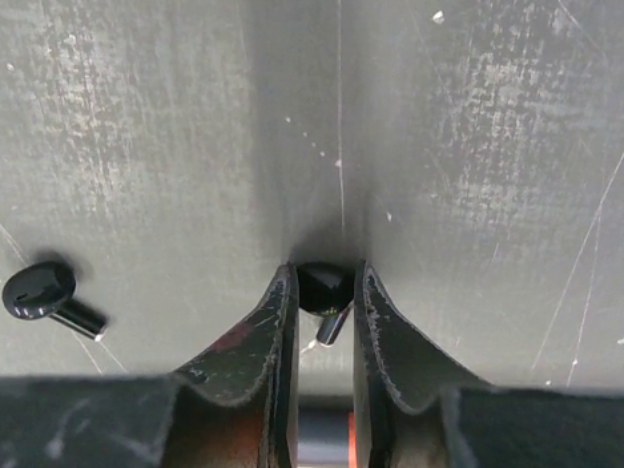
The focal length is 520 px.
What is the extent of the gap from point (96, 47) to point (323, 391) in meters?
0.126

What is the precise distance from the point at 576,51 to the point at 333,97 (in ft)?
0.186

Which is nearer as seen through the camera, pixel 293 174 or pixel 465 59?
pixel 465 59

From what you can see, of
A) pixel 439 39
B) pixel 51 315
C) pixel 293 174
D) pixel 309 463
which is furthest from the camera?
pixel 309 463

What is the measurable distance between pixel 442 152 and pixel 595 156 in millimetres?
39

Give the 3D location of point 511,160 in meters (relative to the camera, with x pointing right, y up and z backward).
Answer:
(0.051, 0.019, -0.128)

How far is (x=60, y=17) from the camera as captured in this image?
0.118 meters

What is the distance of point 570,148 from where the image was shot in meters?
0.125

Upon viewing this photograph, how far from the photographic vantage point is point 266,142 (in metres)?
0.131

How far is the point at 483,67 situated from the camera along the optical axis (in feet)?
0.381

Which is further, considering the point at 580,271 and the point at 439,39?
the point at 580,271

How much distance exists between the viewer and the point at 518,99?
0.119 m

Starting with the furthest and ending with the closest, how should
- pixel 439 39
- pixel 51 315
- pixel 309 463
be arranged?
1. pixel 309 463
2. pixel 51 315
3. pixel 439 39

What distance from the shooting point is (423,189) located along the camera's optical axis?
13.5 cm

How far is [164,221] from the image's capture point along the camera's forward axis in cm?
14.6

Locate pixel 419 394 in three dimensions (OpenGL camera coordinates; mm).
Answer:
(14, -21, -68)

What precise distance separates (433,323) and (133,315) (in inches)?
3.66

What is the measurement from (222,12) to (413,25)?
42 mm

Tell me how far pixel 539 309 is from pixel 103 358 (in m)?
0.141

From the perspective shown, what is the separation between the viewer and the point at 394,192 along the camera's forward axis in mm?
136

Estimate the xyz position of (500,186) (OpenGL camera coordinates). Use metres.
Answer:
(0.049, 0.012, -0.133)

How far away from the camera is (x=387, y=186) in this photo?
0.135 meters
